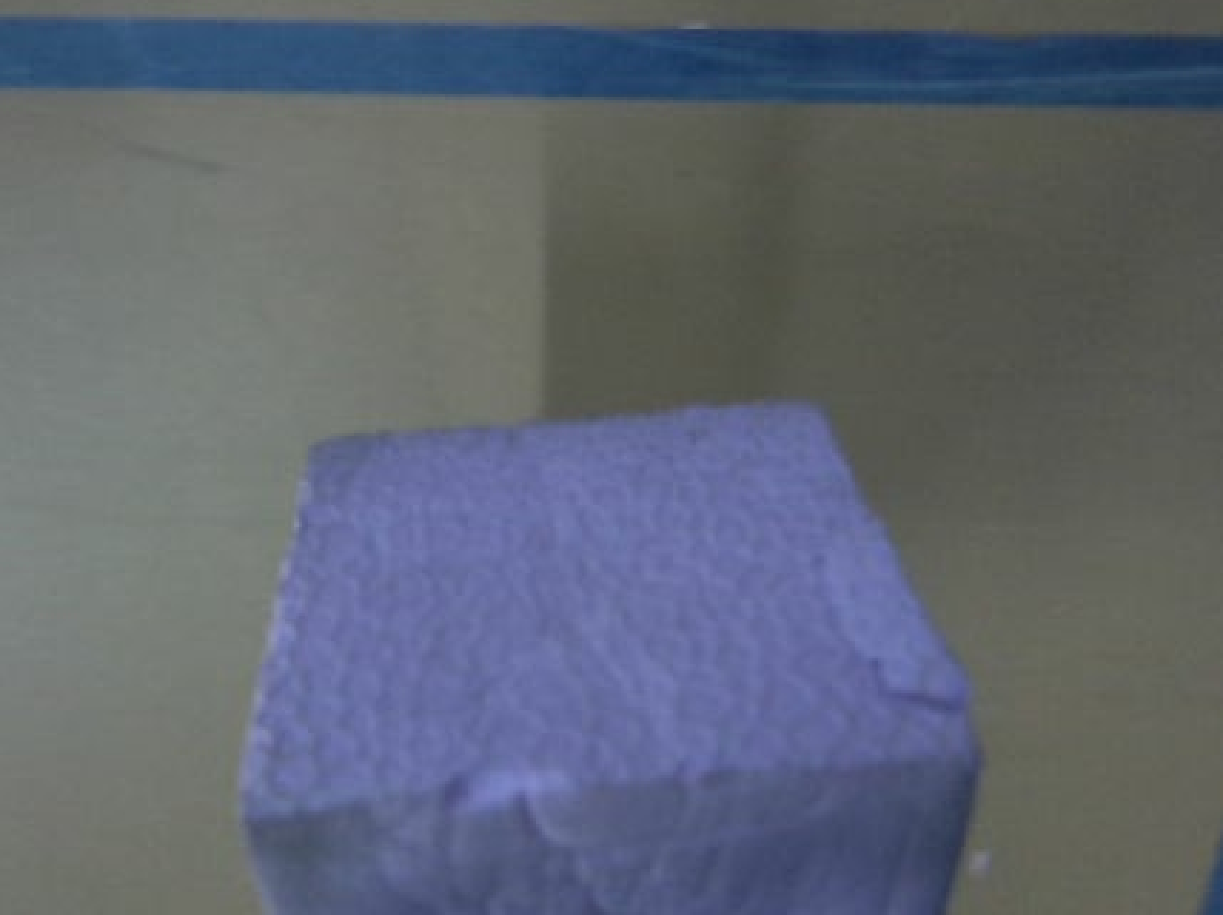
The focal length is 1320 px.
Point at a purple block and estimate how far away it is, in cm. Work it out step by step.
Pixel: (614, 759)
Opposite edges: (243, 785), (973, 785)
Size in the image = 973 - 243 = 730 px
True size ≈ 6.0 cm
Depth = focal length × true size / size in the image = 1320 × 6.0 / 730 = 10.8 cm
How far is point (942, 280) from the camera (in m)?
0.198
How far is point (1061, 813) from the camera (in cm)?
23.9
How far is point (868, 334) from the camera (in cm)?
20.2
